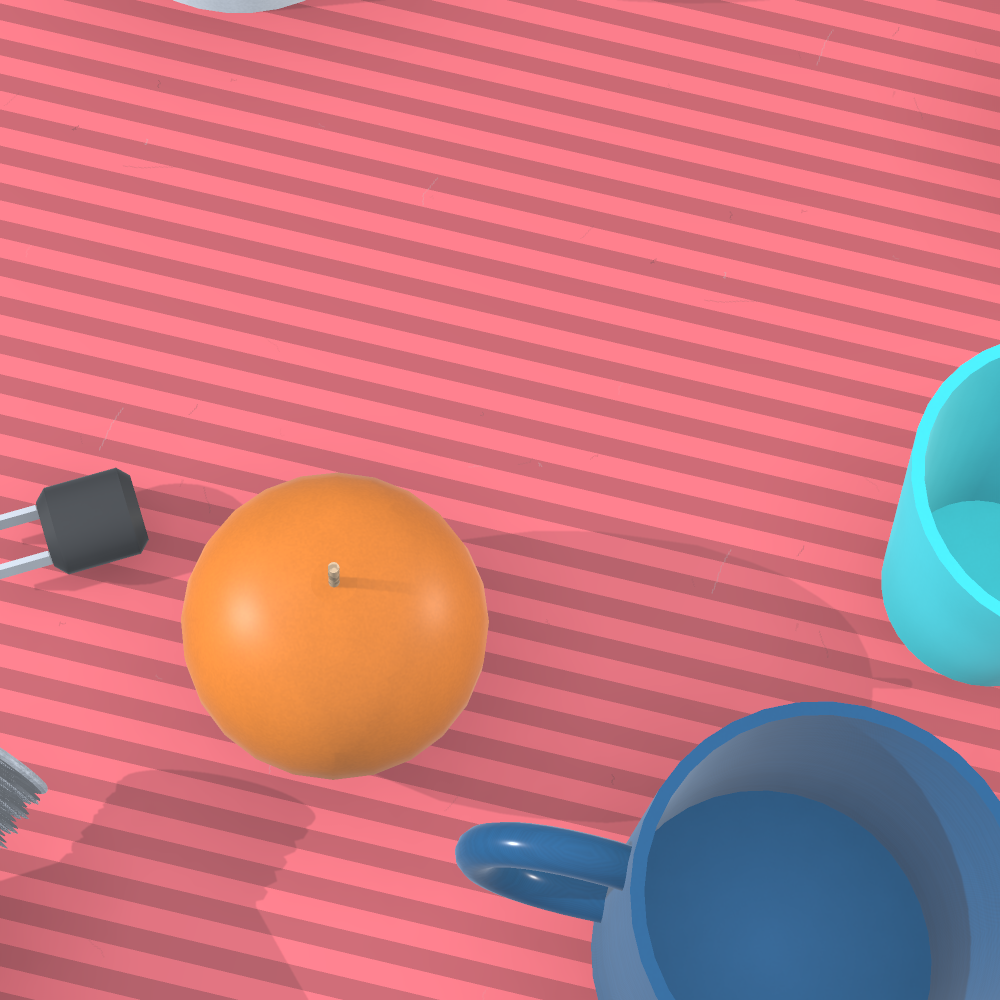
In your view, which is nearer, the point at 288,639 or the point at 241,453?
the point at 288,639

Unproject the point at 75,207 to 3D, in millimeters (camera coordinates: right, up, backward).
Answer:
(-115, 80, -569)

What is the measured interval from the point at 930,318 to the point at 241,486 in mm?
193

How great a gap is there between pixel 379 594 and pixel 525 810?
8.3 cm

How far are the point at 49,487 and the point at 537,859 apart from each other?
164mm

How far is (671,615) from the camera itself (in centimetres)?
53.9

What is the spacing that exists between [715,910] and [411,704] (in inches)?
3.84

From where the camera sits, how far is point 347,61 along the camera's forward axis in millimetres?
590

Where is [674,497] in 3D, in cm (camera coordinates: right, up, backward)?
(4.6, 0.1, -55.0)

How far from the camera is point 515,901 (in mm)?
511

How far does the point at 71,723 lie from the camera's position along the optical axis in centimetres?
51.9

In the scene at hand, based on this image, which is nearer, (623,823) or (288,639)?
(288,639)

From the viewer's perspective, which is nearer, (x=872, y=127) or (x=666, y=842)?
(x=666, y=842)

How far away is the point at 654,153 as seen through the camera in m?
0.59

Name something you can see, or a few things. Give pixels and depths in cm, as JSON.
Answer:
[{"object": "charger", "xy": [82, 524], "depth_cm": 51.8}]

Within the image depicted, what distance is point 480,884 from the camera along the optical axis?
47.9cm

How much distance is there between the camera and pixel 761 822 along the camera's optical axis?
0.52 metres

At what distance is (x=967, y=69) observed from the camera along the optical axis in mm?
602
